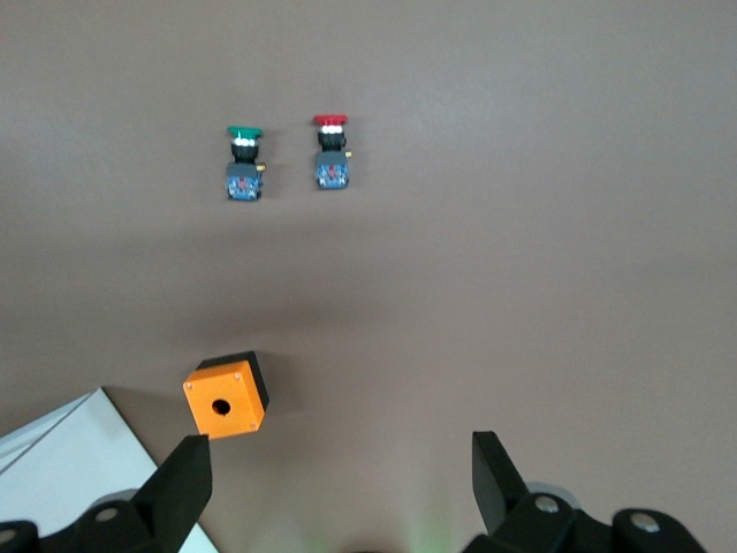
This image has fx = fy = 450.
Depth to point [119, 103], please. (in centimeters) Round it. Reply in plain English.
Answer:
The camera is 49 cm from point [119, 103].
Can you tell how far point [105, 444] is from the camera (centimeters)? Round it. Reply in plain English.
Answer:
Somewhere near 54 cm.
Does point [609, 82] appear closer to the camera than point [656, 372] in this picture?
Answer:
yes
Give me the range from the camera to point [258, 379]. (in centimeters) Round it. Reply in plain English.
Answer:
I'd estimate 57 cm.
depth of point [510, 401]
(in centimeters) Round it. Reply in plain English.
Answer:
Its depth is about 59 cm.
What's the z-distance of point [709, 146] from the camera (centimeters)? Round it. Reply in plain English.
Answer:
Somewhere near 51 cm.
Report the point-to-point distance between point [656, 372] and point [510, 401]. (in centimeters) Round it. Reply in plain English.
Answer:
About 20 cm, straight-line.
